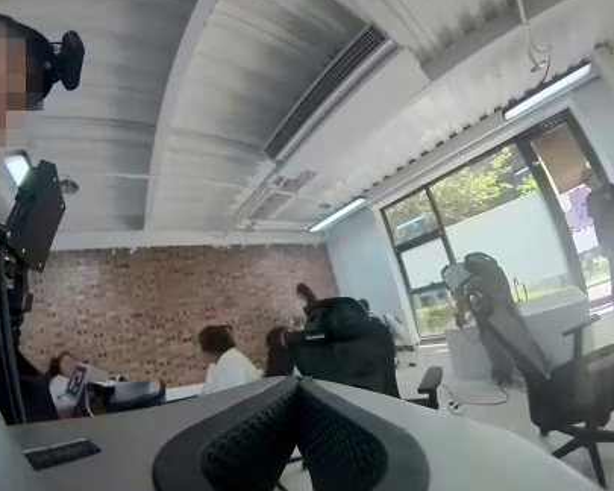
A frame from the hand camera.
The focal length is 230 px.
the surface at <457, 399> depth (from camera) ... 93.7 inches
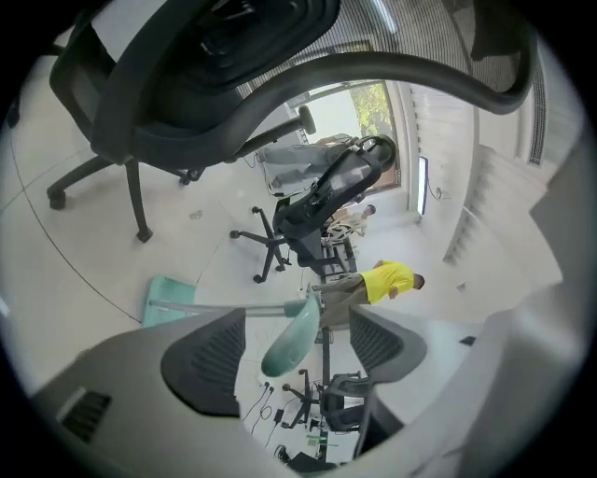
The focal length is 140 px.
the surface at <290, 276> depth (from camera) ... 96.9 inches
